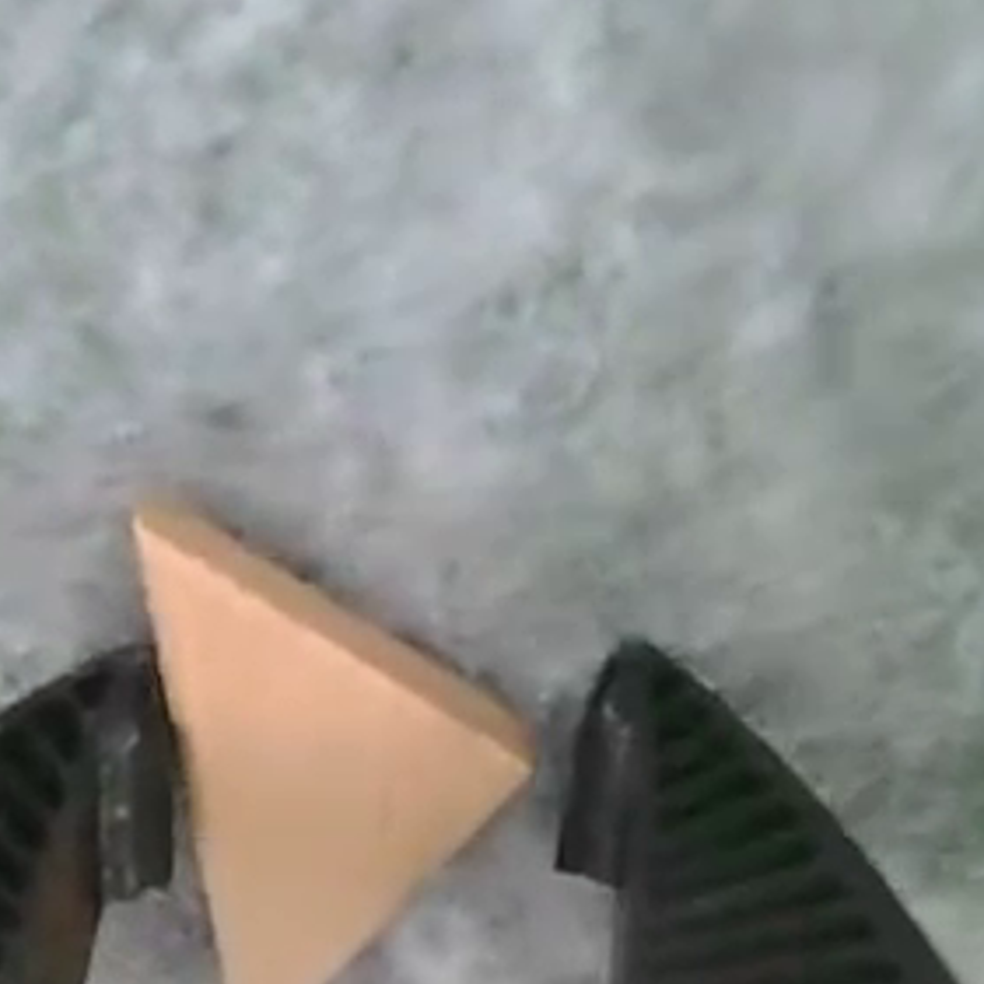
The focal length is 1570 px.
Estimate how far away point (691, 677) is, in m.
0.12
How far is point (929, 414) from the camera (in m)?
0.11
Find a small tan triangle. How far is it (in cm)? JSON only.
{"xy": [309, 765], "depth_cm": 11.3}
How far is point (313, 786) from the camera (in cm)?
11.4
